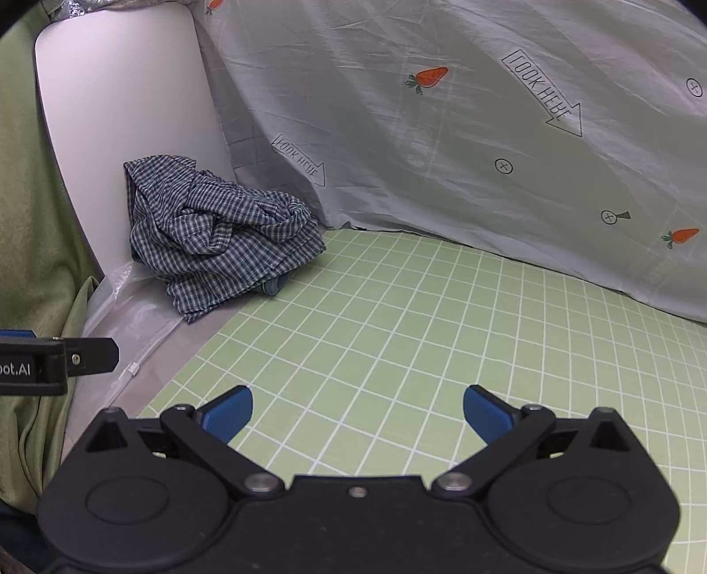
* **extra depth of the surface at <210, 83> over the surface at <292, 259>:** 8.1 centimetres
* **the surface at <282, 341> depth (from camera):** 39.0 centimetres
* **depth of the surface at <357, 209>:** 60.2 centimetres
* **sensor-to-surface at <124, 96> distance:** 38.5 centimetres
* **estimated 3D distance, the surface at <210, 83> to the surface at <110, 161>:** 29.6 centimetres
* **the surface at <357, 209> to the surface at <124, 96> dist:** 51.4 centimetres
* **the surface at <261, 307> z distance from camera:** 44.1 centimetres
